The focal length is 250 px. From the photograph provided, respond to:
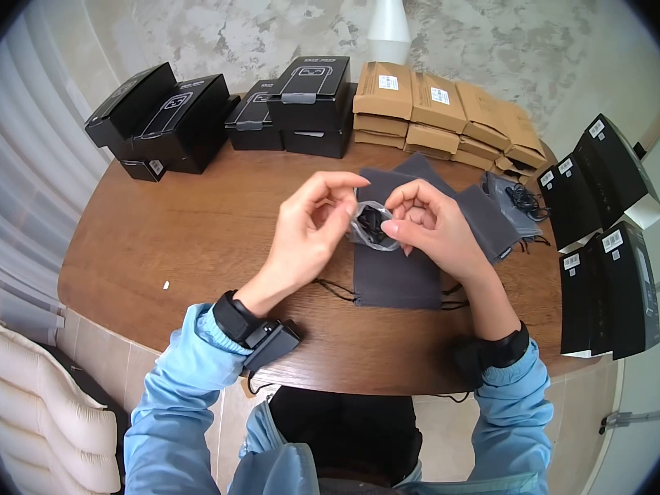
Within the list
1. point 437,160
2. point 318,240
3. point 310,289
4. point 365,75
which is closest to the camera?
point 318,240

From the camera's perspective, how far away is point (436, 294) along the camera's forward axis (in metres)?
0.305

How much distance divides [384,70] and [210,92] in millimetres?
303

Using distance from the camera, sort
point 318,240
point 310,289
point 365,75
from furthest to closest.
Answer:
point 365,75, point 310,289, point 318,240

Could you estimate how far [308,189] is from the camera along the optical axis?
20.8 centimetres

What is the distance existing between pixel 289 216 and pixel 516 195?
404 millimetres

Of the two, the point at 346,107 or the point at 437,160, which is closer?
the point at 346,107

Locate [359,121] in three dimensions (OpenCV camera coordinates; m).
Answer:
(0.047, -0.201, 0.369)

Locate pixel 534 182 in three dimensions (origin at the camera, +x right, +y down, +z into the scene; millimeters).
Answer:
(464, -152, 421)

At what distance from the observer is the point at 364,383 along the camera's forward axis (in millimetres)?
264

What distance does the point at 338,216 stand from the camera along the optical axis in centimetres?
22.5

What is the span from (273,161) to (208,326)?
11.67 inches

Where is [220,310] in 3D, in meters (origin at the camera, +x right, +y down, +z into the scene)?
(-0.102, 0.059, 0.217)

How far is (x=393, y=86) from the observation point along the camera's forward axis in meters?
0.329

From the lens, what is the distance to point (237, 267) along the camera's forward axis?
32.6cm

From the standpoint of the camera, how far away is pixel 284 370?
27.0 centimetres

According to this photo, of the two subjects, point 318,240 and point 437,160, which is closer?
point 318,240

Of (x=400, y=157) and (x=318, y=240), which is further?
(x=400, y=157)

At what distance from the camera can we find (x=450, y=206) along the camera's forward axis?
220 mm

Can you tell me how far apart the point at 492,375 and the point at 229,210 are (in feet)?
1.386

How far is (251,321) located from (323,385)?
4.56 inches

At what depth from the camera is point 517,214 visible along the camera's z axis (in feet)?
1.164

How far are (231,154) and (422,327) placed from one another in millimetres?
424
